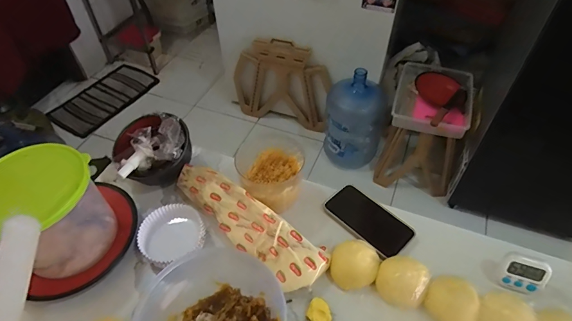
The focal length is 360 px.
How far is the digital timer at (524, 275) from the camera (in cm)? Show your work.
Edge pixels: (499, 266), (547, 282)
Real size ≈ 7.5 cm
Size in the image = √((547 - 499)² + (282 - 266)²) = 51 px
Distance from the camera = focal length · real size / size in the image = 360 · 7.5 / 51 = 52.9 cm
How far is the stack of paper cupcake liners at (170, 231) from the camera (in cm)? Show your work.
Edge pixels: (138, 249), (200, 216)
Real size ≈ 11.5 cm
Size in the image = √((200 - 138)² + (249 - 216)²) = 70 px
Distance from the camera = focal length · real size / size in the image = 360 · 11.5 / 70 = 59.1 cm
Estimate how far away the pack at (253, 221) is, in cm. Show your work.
Edge pixels: (185, 165), (312, 284)
Real size ≈ 28.4 cm
Size in the image = √((312 - 185)² + (284 - 165)²) = 174 px
Distance from the camera = focal length · real size / size in the image = 360 · 28.4 / 174 = 58.8 cm
